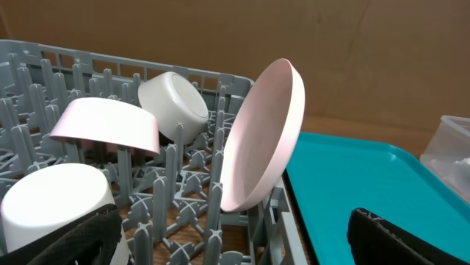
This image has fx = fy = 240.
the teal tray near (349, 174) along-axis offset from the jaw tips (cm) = 28.7
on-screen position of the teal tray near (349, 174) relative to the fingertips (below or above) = above
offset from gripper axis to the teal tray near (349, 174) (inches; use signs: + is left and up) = (-8.2, -7.3)
